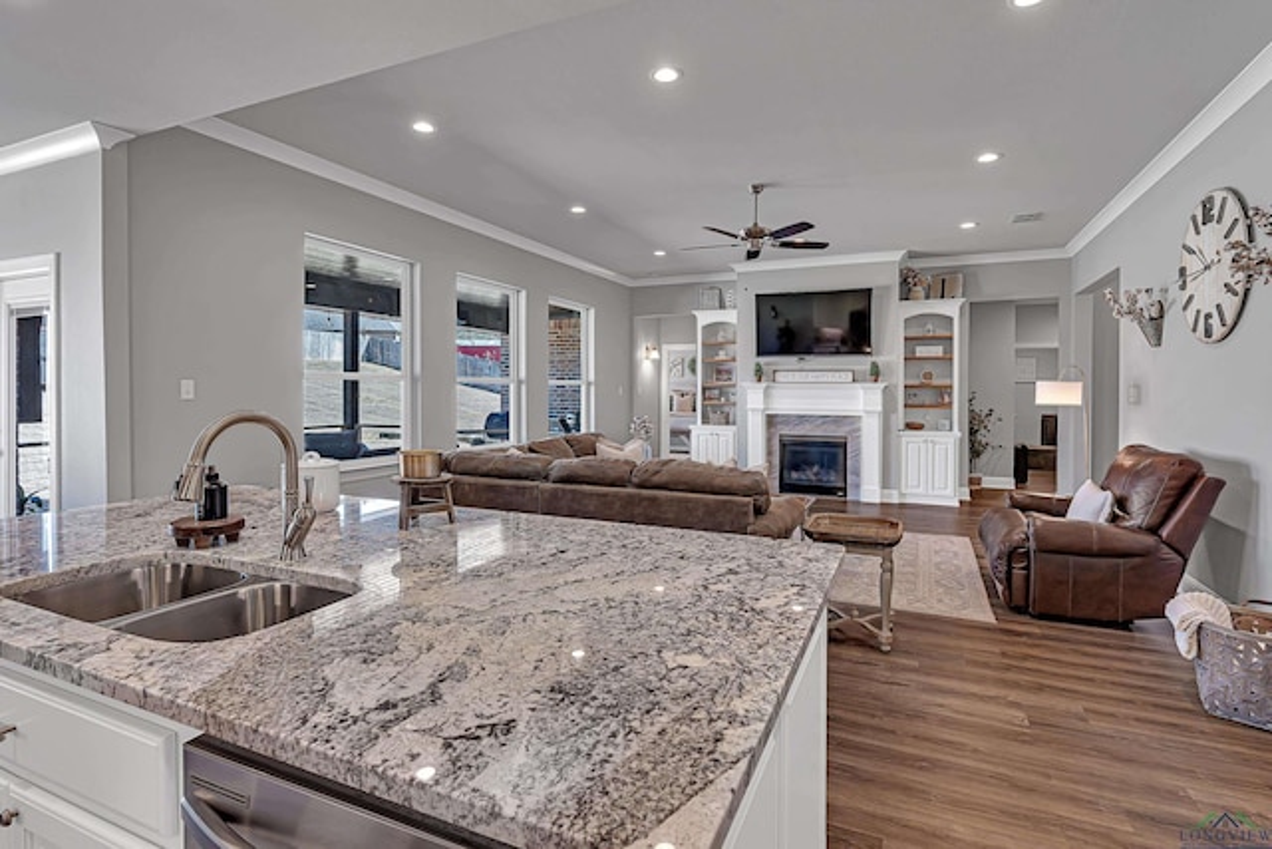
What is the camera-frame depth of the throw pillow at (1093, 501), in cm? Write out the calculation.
Edges: (1067, 509), (1115, 508)
Real size parallel to the image plane ≈ 29.2 cm
Apparent size = √((1115 − 1067)² + (509 − 508)²) = 48 px
Focal length ≈ 660 px
Distance from the camera = focal length × real size ÷ apparent size = 660 × 29.2 ÷ 48 = 401.5 cm
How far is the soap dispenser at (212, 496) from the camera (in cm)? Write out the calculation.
Edges: (212, 465), (209, 521)
Real size parallel to the image plane ≈ 14.9 cm
Apparent size = √((212 − 209)² + (521 − 465)²) = 56 px
Distance from the camera = focal length × real size ÷ apparent size = 660 × 14.9 ÷ 56 = 175.6 cm
